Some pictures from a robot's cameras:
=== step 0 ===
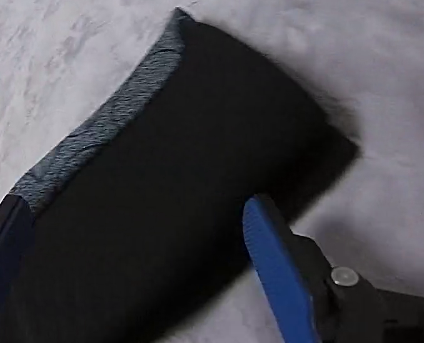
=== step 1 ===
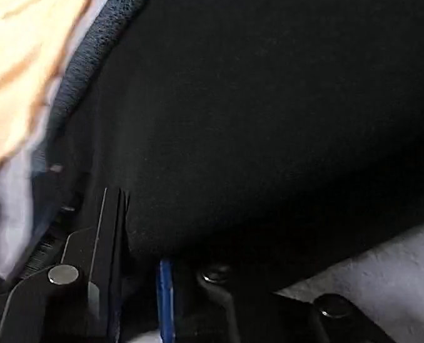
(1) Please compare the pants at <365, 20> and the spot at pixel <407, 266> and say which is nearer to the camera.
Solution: pants at <365, 20>
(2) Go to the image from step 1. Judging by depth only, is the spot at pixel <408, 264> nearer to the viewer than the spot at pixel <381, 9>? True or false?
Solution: False.
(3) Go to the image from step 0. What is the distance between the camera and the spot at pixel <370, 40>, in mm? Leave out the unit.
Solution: 160
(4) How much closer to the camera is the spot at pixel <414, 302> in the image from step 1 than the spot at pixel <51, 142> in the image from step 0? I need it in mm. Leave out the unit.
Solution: 223
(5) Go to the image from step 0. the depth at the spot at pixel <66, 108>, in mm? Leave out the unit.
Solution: 314
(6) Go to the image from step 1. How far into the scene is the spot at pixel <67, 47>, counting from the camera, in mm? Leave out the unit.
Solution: 400
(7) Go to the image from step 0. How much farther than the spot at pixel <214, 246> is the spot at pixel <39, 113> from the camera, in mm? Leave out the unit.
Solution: 174
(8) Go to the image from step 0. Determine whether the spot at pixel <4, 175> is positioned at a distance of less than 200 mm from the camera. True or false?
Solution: False.
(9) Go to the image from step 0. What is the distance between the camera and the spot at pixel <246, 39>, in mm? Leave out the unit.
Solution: 205
